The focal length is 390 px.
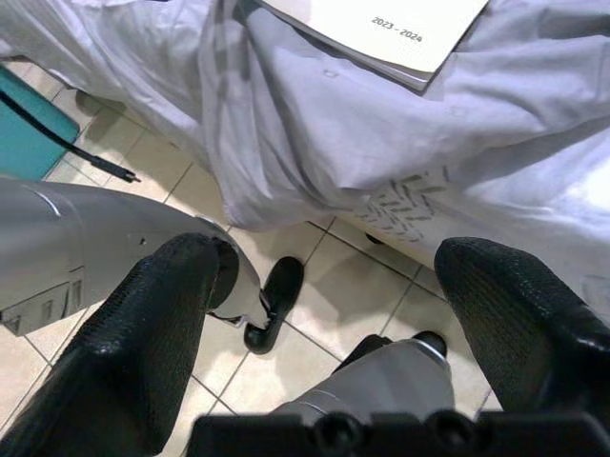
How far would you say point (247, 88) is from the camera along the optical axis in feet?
1.049

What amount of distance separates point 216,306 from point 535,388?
1.320 feet

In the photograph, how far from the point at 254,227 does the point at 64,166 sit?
2.822 feet

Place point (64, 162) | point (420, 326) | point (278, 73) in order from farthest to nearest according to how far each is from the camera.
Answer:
point (64, 162), point (420, 326), point (278, 73)

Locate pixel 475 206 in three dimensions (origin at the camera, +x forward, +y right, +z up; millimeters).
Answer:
(304, 136, 16)

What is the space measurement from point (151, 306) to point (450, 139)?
209 mm

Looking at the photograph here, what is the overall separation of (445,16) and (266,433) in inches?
10.39

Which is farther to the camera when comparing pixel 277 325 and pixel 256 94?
pixel 277 325

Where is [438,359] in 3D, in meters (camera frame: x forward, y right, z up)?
(0.317, 0.112, -0.111)

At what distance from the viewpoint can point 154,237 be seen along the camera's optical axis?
324 millimetres

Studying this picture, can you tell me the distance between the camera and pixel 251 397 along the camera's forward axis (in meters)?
0.734

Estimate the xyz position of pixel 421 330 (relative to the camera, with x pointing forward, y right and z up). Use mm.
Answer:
(671, 206, -184)

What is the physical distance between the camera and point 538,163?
0.857 feet

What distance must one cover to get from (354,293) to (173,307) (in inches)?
26.72

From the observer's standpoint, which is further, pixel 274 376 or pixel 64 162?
pixel 64 162

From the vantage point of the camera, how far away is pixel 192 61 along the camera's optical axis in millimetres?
411

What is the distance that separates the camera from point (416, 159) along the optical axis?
0.770 feet

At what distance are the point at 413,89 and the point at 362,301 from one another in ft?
1.755

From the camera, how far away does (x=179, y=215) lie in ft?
1.235

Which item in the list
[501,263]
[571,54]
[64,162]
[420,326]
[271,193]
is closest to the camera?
[501,263]

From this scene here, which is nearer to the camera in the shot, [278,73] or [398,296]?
[278,73]

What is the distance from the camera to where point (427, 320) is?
0.673 m

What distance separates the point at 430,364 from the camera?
0.276 m
